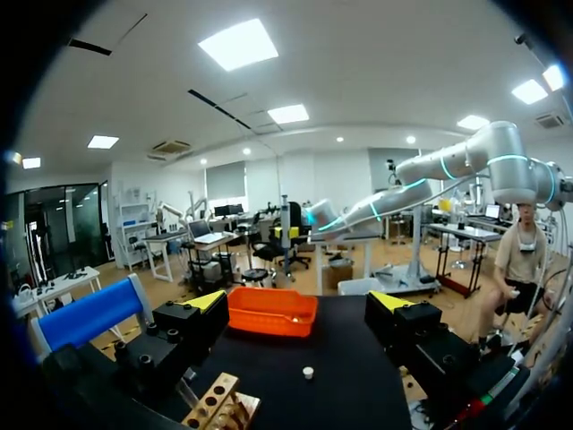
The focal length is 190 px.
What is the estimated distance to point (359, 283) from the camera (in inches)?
70.46

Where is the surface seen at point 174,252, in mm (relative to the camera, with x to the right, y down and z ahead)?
(-3274, 755, 4329)

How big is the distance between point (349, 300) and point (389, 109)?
3227 millimetres

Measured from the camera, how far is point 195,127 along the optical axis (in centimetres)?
272.3

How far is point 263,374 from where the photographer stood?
1.110 ft

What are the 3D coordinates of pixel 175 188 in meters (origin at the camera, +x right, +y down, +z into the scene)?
(-3.601, -1.069, 4.828)

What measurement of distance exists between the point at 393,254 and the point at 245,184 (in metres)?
4.520

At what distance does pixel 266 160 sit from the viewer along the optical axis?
5.433 metres

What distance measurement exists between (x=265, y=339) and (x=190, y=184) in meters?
6.199

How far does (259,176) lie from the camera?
18.192 ft

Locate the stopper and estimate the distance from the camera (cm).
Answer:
(308, 371), 32.4 cm

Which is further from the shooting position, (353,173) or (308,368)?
(353,173)

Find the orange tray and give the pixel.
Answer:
(271, 312)

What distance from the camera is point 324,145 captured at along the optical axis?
15.131 ft

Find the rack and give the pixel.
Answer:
(218, 405)

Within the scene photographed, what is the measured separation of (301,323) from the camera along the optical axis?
46.0 cm

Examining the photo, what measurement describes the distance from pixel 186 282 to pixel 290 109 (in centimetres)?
320.7

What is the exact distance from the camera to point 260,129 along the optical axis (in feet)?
11.351

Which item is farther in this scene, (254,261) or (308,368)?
(254,261)

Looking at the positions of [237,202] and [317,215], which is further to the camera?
[237,202]
